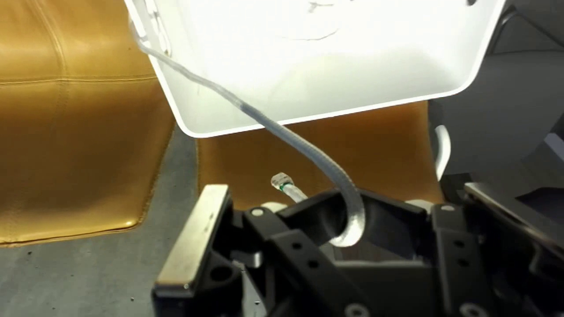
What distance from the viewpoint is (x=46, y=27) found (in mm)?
493

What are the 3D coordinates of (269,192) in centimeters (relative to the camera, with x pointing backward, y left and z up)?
(-45.9, 1.8, -4.9)

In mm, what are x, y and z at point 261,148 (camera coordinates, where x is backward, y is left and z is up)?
(-496, 31, 16)

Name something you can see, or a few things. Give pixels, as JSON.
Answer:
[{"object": "rope", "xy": [308, 151]}]

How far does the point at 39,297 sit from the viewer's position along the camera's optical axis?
471 millimetres

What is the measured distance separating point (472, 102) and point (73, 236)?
3.599ft

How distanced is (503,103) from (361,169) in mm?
823

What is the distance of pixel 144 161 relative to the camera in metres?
0.451

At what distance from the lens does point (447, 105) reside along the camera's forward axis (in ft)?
3.359

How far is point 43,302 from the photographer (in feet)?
1.534

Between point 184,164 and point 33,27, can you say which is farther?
point 184,164

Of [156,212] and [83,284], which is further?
[156,212]

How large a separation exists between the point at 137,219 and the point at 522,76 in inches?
44.09

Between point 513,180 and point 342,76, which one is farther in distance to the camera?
point 513,180

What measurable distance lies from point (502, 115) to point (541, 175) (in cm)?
62.5

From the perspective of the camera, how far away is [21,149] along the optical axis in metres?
0.473

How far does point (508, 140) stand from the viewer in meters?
1.144

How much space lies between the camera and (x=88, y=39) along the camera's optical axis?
50.7 centimetres
